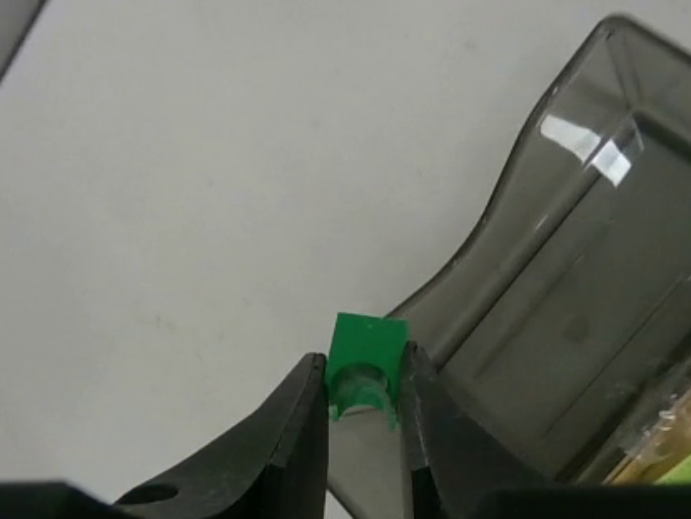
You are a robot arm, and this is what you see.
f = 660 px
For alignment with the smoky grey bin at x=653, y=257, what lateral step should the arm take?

Right by 3.8 inches

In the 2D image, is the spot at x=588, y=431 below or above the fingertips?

Below

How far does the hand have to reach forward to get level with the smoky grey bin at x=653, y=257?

2.7 inches

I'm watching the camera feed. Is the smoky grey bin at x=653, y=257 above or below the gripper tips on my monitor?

Above

